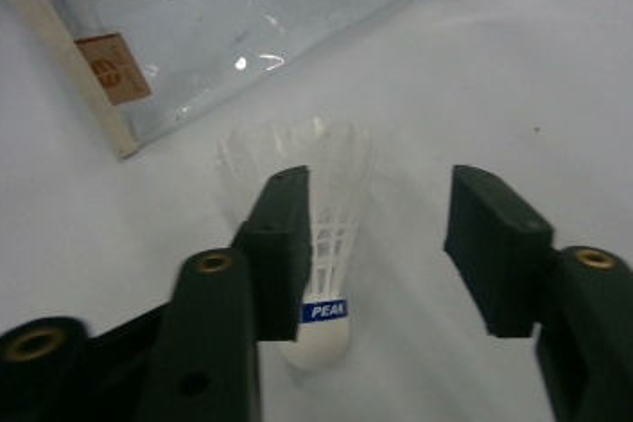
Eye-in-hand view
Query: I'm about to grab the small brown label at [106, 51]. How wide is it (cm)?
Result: 1.7 cm
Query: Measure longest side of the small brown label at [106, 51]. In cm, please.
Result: 3.0 cm
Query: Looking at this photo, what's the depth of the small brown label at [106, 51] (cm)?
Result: 15.8 cm
